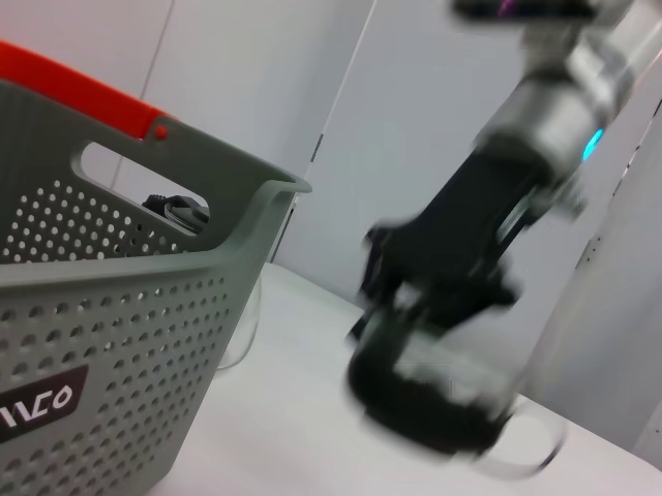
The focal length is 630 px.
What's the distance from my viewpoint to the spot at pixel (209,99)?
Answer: Approx. 26.5 inches
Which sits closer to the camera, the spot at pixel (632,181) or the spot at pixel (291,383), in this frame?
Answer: The spot at pixel (291,383)
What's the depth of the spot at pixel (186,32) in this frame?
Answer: Approx. 23.6 inches
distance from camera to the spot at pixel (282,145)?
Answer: Approx. 33.9 inches
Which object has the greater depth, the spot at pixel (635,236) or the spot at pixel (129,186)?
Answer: The spot at pixel (635,236)
